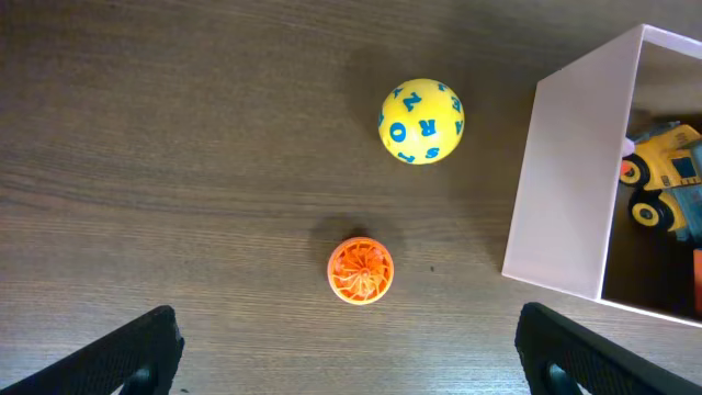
Q: How long would a straight line from point (627, 212) to point (609, 184) be?
A) 287 mm
B) 147 mm
A: B
Q: Checking: how far is point (245, 252) from my camera right now?
A) 187 mm
B) 289 mm
A: B
Q: Depth estimate for point (402, 369), please.
A) 70 mm
B) 626 mm
C) 302 mm
D) 146 mm
A: C
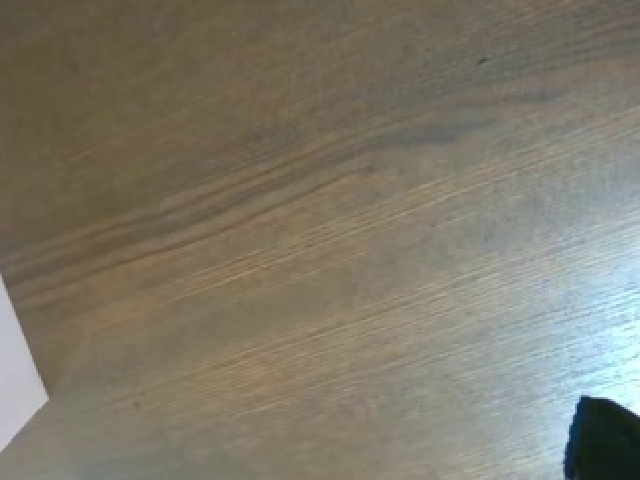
Q: How long would a straight line from point (566, 21) to point (207, 88) be?
A) 182 mm
B) 96 mm
C) 658 mm
D) 346 mm
A: A
Q: Checking: how far is point (566, 21) from my camera right now?
A) 339 mm
B) 155 mm
A: A
Q: Depth estimate for point (495, 179), please.
A) 1522 mm
B) 354 mm
C) 734 mm
D) 171 mm
A: B
